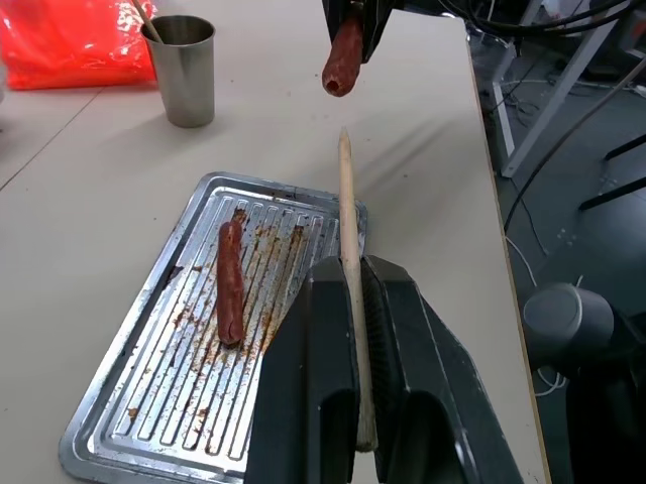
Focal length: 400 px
[INFO] nearer item, the spot at pixel (164, 320) vs the cup near (185, 70): The spot at pixel (164, 320)
[INFO] nearer item, the spot at pixel (361, 305) vs the spot at pixel (317, 117): The spot at pixel (361, 305)
[INFO] nearer item, the spot at pixel (434, 347) vs the spot at pixel (109, 99): The spot at pixel (434, 347)
[INFO] nearer item, the spot at pixel (493, 312) vs the spot at pixel (49, 77): The spot at pixel (493, 312)
[INFO] Distance (the cup near (185, 70), the spot at pixel (109, 99)): 0.130 m
